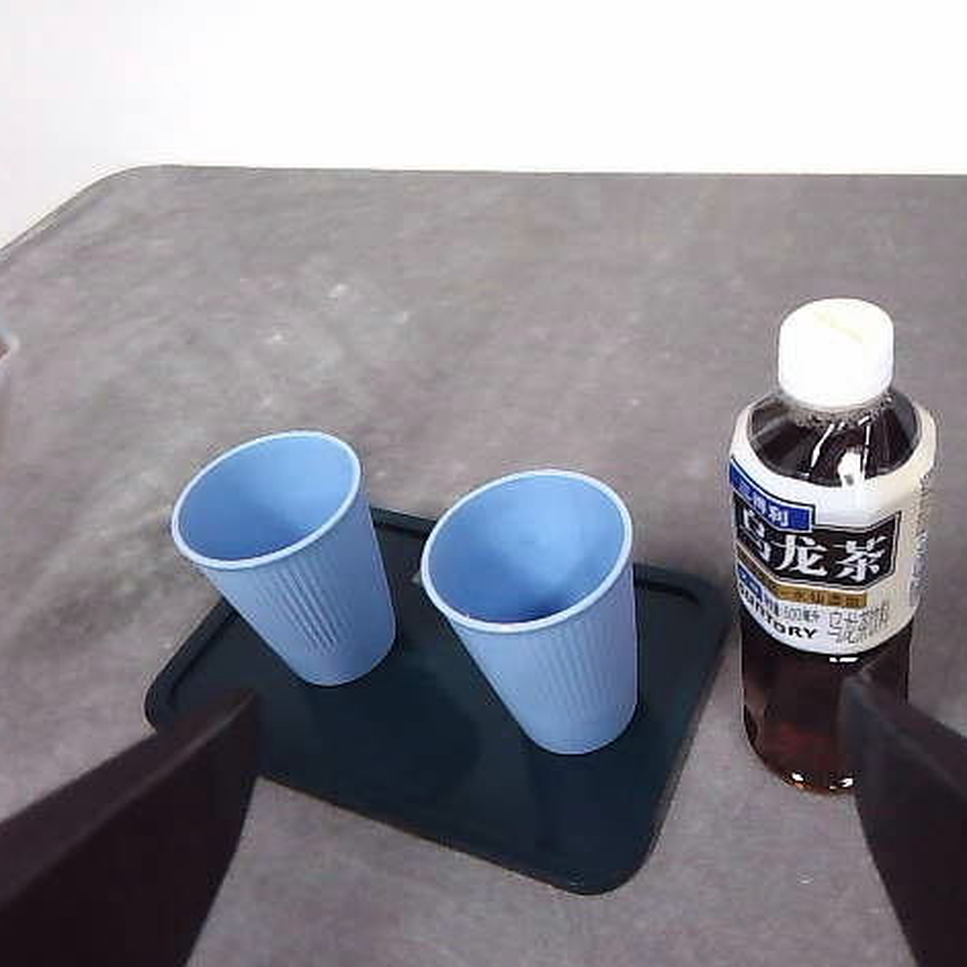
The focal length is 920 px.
Query: Going sideways from the left border of the picture to the blue cup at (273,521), would the path cross the bottle at (832,455)'s horizontal position?
Result: no
Query: Were both items moved onto the same ray from the camera without changing their distances, which would be the occluder, the bottle at (832,455) or the blue cup?
Result: the bottle
Query: Which way, left or right, should the view swing so the shot moves off the blue cup and onto the bottle at (832,455)?
Result: right
Query: Moving straight at a fixed speed, which of the blue cup or the bottle at (832,455) would take the camera more seconds to touch?
Result: the blue cup
